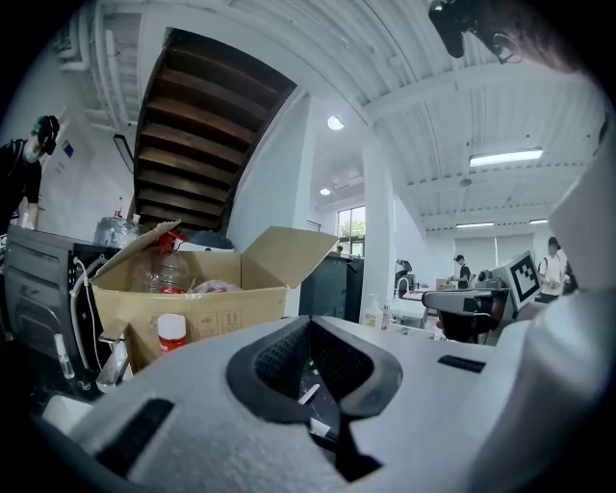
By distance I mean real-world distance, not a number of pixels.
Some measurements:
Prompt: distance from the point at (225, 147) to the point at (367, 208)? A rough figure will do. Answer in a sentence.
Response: Measured in 3D, the distance from the point at (225, 147) to the point at (367, 208) is 1.7 metres.

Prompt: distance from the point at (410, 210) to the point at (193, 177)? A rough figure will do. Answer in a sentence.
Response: Measured in 3D, the distance from the point at (410, 210) to the point at (193, 177) is 4.2 metres.

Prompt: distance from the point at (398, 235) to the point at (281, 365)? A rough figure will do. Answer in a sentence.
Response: Measured in 3D, the distance from the point at (398, 235) to the point at (281, 365) is 6.1 metres.

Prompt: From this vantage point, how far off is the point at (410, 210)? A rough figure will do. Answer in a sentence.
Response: The depth of the point at (410, 210) is 3.0 metres.

